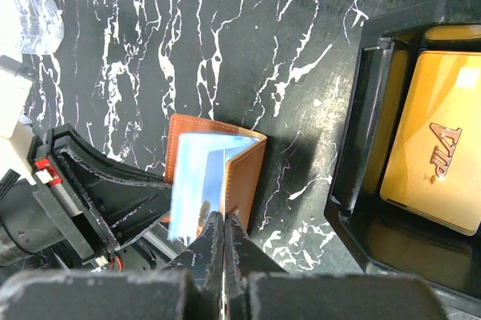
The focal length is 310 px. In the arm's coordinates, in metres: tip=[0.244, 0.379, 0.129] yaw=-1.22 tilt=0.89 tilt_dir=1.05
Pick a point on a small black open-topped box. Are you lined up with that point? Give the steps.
Small black open-topped box: pixel (400, 230)
Going straight down, the gripper lands at: (321, 179)
Gap right in the picture ≈ 0.063 m
Gap up in the picture ≈ -0.015 m
Picture right, in the arm's axes = (cos(yaw), sin(yaw)) = (cos(-1.22), sin(-1.22)) = (0.344, -0.939)
Picture up, in the arm's axes = (-sin(yaw), cos(yaw)) = (0.939, 0.344)
Move = gap right * picture right + gap up * picture up = 0.063 * (0.344, -0.939) + (-0.015) * (0.939, 0.344) = (0.008, -0.064) m
Target = tip + move = (0.244, 0.379) + (0.008, -0.064) = (0.252, 0.315) m
Distance to move = sqrt(0.008^2 + (-0.064)^2) = 0.064 m
Lined up (within 0.02 m)? 0.064 >= 0.02, so no
